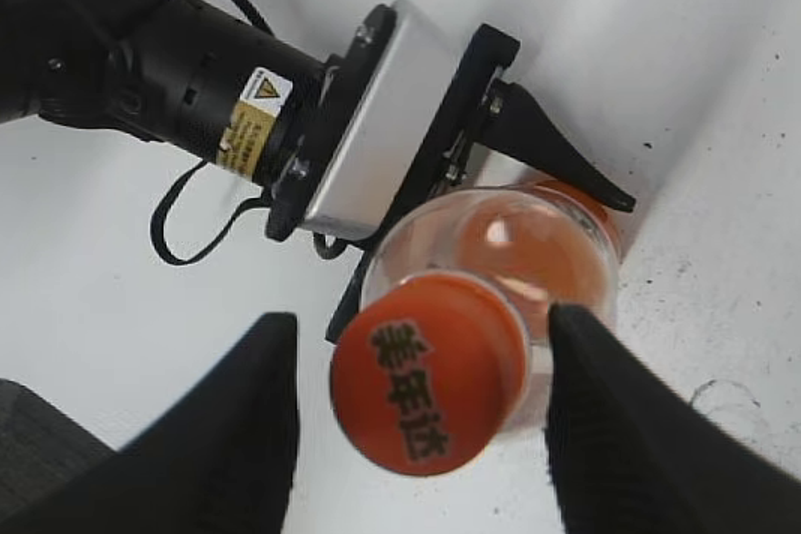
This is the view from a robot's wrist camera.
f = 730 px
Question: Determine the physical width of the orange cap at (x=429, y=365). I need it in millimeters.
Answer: 33 mm.

